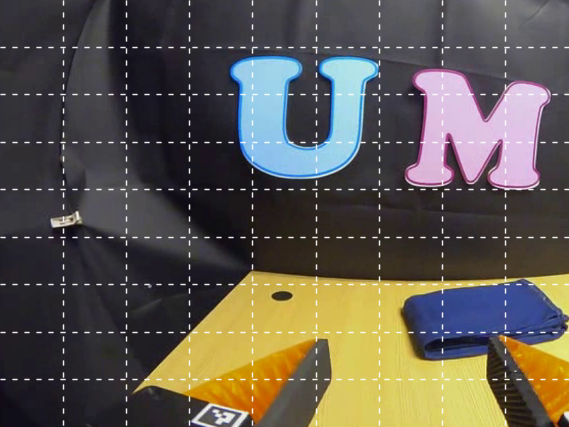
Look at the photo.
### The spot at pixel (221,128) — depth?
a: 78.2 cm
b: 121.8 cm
a

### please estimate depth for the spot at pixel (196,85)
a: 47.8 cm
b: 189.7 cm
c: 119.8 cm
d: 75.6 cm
d

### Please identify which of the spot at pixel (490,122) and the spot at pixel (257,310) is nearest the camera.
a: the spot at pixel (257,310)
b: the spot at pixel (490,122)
b

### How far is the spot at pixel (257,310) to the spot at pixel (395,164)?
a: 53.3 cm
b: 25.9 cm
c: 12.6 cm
a

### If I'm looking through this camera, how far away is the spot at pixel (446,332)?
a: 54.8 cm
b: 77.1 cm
a

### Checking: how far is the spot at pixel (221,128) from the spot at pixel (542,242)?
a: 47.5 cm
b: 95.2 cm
b

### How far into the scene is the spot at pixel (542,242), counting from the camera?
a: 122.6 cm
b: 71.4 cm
b

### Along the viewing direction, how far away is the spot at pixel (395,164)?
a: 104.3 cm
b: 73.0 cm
b

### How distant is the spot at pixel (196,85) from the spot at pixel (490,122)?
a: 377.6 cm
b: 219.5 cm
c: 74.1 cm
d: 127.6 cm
c

